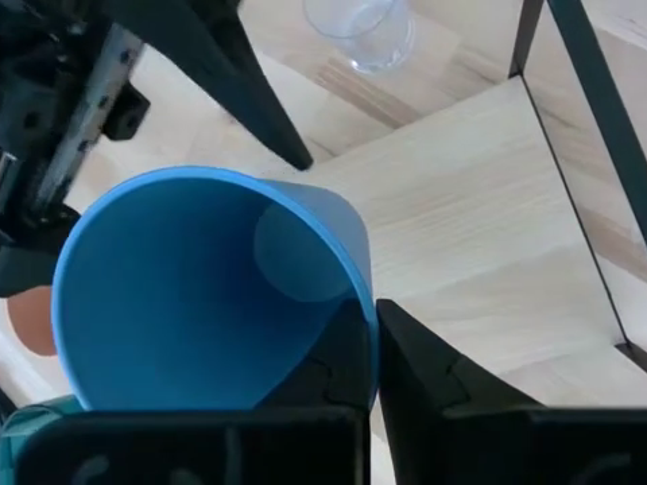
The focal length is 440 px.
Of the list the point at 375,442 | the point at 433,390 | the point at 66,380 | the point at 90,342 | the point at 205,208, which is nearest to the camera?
the point at 433,390

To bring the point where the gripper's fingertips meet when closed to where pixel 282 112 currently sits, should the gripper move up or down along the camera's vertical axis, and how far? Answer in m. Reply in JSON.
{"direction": "up", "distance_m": 0.064}

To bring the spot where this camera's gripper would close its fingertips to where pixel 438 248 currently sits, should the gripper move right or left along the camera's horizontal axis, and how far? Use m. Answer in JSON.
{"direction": "right", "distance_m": 0.073}

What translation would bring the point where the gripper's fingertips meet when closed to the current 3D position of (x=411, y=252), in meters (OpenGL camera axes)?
(0.054, 0.013, -0.217)

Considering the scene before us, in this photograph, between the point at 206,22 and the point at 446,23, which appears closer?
the point at 206,22

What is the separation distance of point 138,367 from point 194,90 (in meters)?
0.396

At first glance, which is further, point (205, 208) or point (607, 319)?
point (607, 319)

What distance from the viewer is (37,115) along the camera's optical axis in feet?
0.522

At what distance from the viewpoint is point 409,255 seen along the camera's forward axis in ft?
1.073

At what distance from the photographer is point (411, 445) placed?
71mm

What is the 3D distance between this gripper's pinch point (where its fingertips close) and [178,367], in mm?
57

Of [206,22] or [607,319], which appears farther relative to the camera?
[607,319]

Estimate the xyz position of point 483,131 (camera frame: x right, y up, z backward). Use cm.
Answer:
(11.3, 7.9, -30.8)

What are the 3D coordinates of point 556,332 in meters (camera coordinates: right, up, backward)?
(0.157, -0.060, -0.289)

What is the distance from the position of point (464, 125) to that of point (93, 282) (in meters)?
0.276

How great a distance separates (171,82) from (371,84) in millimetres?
219

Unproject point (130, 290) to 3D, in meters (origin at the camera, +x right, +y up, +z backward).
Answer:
(-0.052, -0.013, -0.119)

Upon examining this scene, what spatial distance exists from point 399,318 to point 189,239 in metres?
0.076

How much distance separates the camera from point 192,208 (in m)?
0.130

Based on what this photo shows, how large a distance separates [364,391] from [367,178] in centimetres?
28.7

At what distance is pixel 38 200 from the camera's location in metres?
0.179

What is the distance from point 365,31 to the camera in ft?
1.098

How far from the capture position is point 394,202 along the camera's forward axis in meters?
0.332

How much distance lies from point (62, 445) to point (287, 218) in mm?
136

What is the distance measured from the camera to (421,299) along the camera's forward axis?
0.323 metres

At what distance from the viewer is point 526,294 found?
0.972 ft

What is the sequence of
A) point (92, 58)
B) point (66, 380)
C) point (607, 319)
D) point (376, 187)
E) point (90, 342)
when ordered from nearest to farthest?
1. point (90, 342)
2. point (92, 58)
3. point (607, 319)
4. point (376, 187)
5. point (66, 380)
